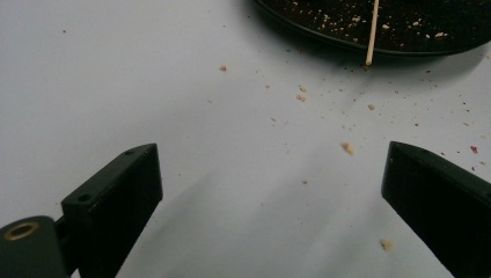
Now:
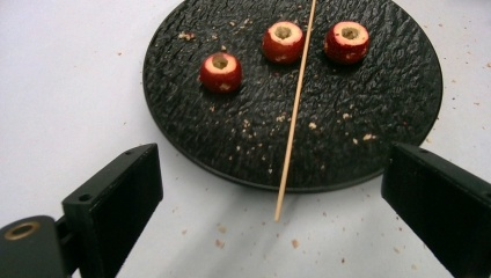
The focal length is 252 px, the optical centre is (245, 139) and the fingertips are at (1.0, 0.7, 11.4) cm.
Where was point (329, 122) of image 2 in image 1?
[403, 22]
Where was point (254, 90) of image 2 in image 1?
out of view
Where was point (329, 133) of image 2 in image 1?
[402, 31]
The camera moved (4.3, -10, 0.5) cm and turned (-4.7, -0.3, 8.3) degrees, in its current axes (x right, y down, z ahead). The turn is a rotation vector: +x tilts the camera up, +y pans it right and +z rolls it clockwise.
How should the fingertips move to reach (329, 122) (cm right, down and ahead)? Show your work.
Same point in image 1: (403, 22)
Lens distortion: small
Without the rotation = (403, 22) rotated by (4.7, 0.3, -8.3) degrees = (391, -28)
Parallax in y = -28 - 122 = -150 px
Pixels from centre = -28 - 139 = -167 px
Depth = (focal length · move down - pixels from centre · move ahead) / parallax = (252 · (-10) - (-167) · 0.5) / (-150) = (-2520 - (-83.5)) / (-150) = -2436.5 / (-150) = 16.2 cm
Right of the camera = (x - centre x) · depth / focal length = (329 - 245) · 16.2 / 252 = 5.4 cm
Down from the camera = (y - centre y) · depth / focal length = (122 - 139) · 16.2 / 252 = -1.1 cm
From the fingertips = (right, down, depth) - fingertips = (5.4, -1.1, 16.2) - (1.0, 0.7, 11.4) = (4.4, -1.8, 4.8) cm
Between the fingers? no
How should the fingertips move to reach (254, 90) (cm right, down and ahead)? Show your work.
Same point in image 1: out of view, so can't triangulate
Depth ≈ 18.3 cm
Right of the camera = (x - centre x) · depth / focal length = (254 - 245) · 18.3 / 252 = 0.7 cm
Down from the camera = (y - centre y) · depth / focal length = (90 - 139) · 18.3 / 252 = -3.6 cm
From the fingertips = (right, down, depth) - fingertips = (0.7, -3.6, 18.3) - (1.0, 0.7, 11.4) = (-0.3, -4.3, 6.9) cm
Between the fingers? no
